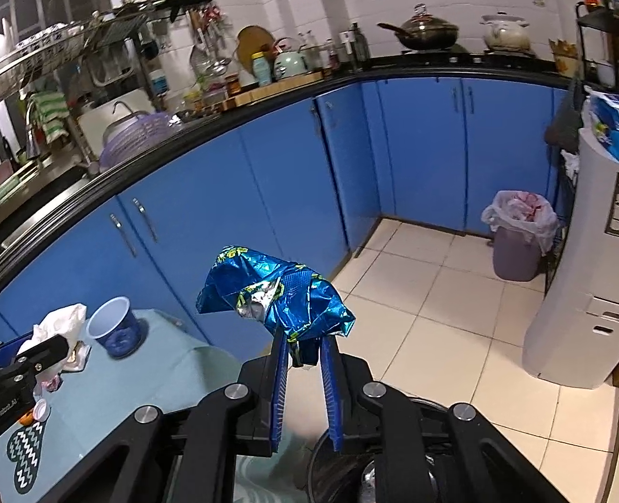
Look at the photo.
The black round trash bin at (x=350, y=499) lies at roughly 0.419 meters from the camera.
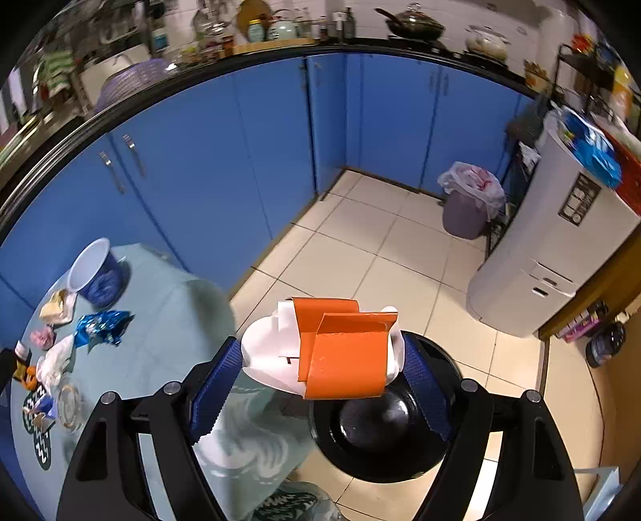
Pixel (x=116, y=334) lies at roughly 0.198 meters from the camera.
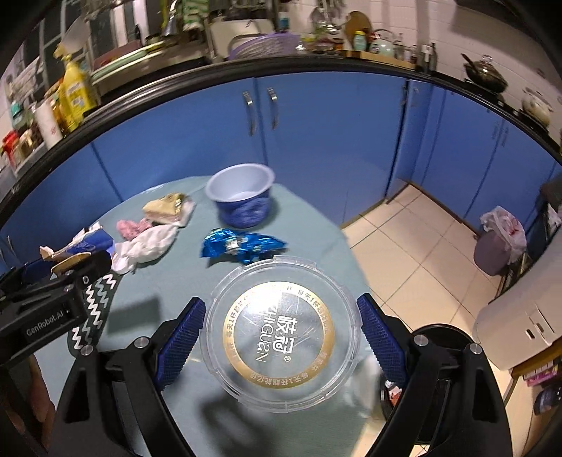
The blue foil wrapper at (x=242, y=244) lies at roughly 0.227 meters from the camera.
